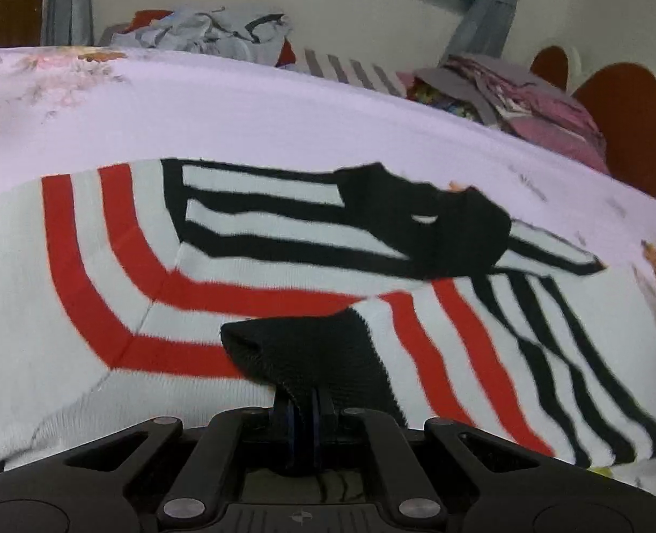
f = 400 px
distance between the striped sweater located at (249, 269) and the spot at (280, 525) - 16.9 cm
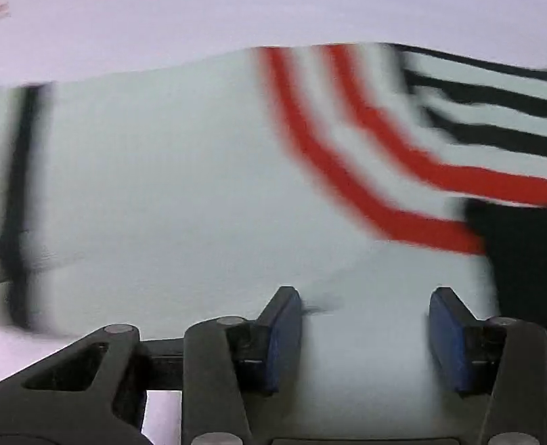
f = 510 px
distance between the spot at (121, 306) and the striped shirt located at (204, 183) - 6.9 cm
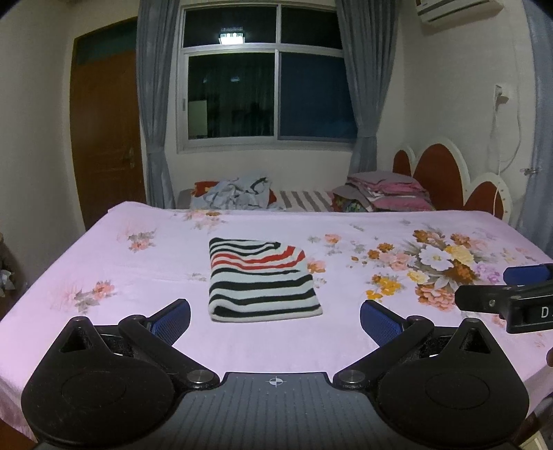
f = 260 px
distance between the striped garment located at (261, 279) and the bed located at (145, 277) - 29.2 cm
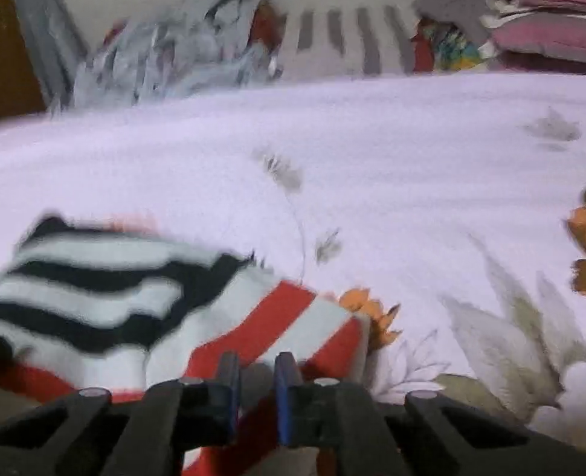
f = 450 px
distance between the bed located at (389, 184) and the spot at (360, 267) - 7.7 cm
